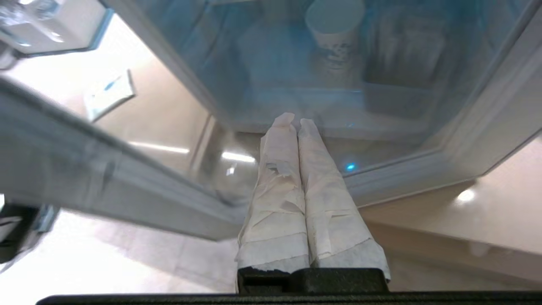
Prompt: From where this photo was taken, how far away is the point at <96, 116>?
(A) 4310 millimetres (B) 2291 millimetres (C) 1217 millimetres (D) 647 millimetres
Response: (D) 647 millimetres

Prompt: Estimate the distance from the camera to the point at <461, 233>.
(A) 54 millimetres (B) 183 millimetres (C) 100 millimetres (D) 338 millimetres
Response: (D) 338 millimetres

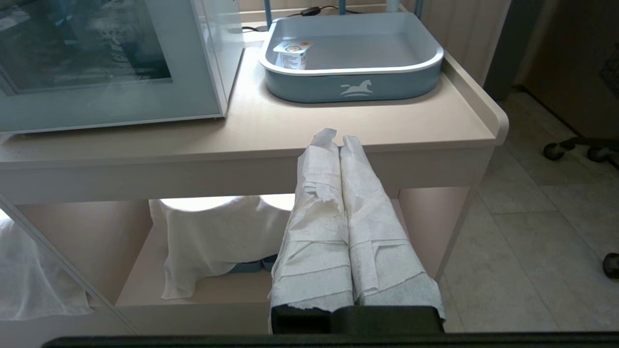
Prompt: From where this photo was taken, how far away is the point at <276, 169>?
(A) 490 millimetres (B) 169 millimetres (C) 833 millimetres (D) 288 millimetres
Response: (A) 490 millimetres

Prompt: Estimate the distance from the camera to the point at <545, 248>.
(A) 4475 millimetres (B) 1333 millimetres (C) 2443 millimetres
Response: (B) 1333 millimetres

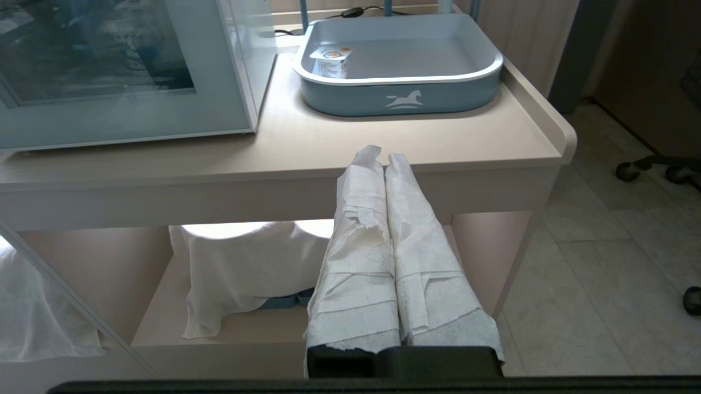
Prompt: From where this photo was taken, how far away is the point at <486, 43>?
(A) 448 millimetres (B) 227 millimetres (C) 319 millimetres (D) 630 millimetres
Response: (D) 630 millimetres

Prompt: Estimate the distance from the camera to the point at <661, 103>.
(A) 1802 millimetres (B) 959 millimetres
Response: (A) 1802 millimetres

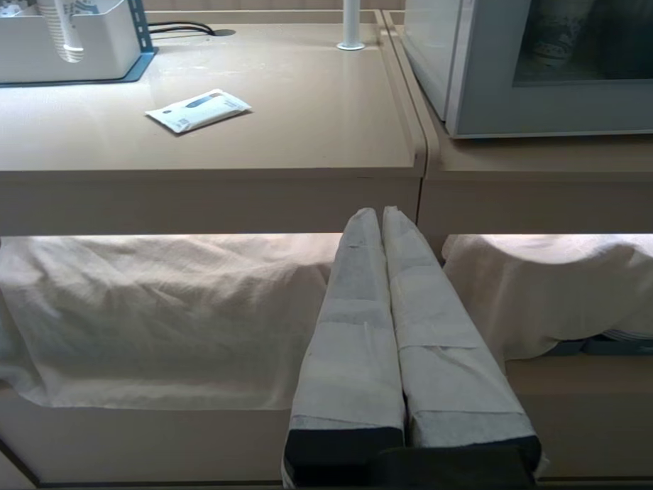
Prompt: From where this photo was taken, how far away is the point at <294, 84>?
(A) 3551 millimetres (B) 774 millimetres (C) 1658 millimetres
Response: (B) 774 millimetres

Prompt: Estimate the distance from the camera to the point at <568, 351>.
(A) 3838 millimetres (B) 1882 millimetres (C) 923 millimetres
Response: (C) 923 millimetres

